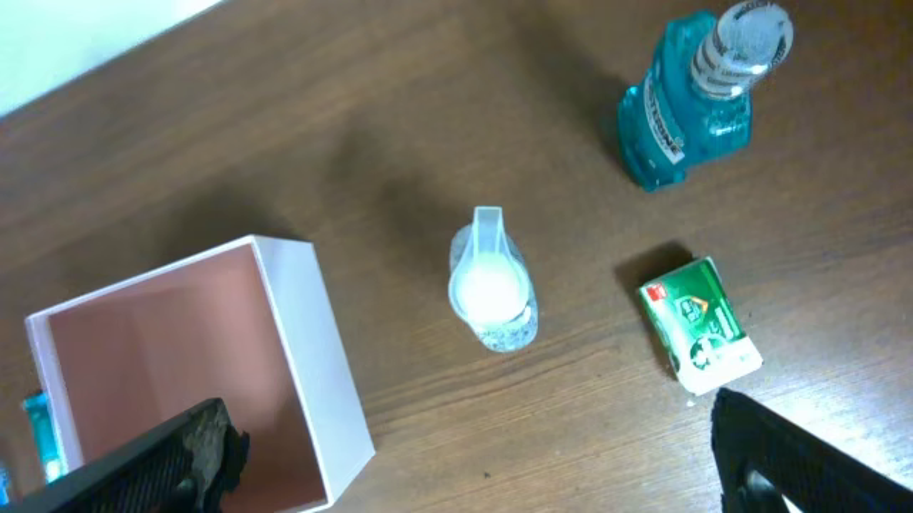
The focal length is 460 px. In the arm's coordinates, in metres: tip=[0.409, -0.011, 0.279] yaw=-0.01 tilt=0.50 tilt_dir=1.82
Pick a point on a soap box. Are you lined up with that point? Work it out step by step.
Soap box: at (715, 355)
Where the gripper would land: (493, 335)
Error right in the picture ≈ 0.151 m
Error up in the picture ≈ -0.023 m
Picture right, in the arm's axes = (cos(yaw), sin(yaw)) = (cos(-0.01), sin(-0.01)) = (1.000, -0.010)
Picture up, in the arm's axes = (-sin(yaw), cos(yaw)) = (0.010, 1.000)
Move = error right * picture right + error up * picture up = 0.151 * (1.000, -0.010) + (-0.023) * (0.010, 1.000) = (0.151, -0.025) m
Target = tip + move = (0.409, -0.011) + (0.151, -0.025) = (0.560, -0.036) m
Length of the move = sqrt(0.151^2 + (-0.025)^2) = 0.153 m
Lined up (within 0.02 m)? 0.153 >= 0.02, so no
